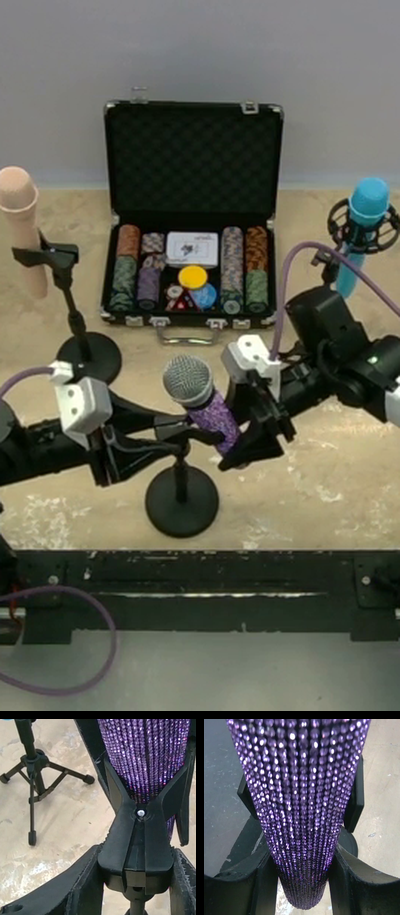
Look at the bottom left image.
In this image, the depth of the purple microphone near (142,746) is roughly 15.5 cm.
In this image, the depth of the clip near (136,837) is roughly 13.1 cm.
In this image, the depth of point (166,870) is roughly 11.6 cm.
In this image, the depth of point (113,861) is roughly 12.3 cm.
In this image, the depth of point (152,870) is roughly 11.6 cm.
In this image, the depth of point (98,872) is roughly 12.8 cm.
Between point (123,770) and point (96,870), the one lying at greater depth is point (123,770).
